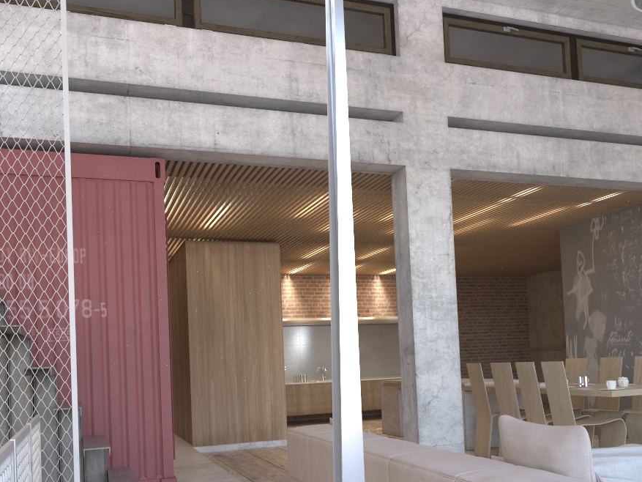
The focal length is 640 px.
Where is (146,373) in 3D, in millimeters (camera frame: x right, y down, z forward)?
(-1554, 1169, 5598)

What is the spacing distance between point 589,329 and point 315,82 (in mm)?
5955

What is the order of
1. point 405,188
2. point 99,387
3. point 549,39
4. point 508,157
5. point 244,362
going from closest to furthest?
point 99,387 → point 405,188 → point 508,157 → point 549,39 → point 244,362

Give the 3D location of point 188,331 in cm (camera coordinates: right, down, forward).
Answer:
(-202, 137, 967)

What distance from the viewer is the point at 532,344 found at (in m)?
16.3

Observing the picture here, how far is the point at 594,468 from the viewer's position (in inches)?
173

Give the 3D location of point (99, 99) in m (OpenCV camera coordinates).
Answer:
(-1.93, -1.22, 5.82)

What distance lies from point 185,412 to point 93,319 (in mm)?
4897

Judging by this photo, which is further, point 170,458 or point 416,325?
point 416,325

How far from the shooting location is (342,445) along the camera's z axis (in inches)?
79.4

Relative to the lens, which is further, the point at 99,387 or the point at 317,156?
the point at 317,156

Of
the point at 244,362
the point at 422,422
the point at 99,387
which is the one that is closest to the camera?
the point at 99,387

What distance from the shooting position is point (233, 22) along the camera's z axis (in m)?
6.52

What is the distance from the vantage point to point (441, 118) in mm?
7037

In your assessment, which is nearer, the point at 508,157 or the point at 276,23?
the point at 276,23

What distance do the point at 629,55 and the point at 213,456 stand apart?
24.6 feet

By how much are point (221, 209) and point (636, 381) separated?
217 inches

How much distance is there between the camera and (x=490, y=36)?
759cm

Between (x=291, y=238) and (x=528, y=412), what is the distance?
480cm

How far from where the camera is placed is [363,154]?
6631 millimetres

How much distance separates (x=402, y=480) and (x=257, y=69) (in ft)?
14.7

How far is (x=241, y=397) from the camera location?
31.5ft

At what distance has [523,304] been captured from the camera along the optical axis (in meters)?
16.5
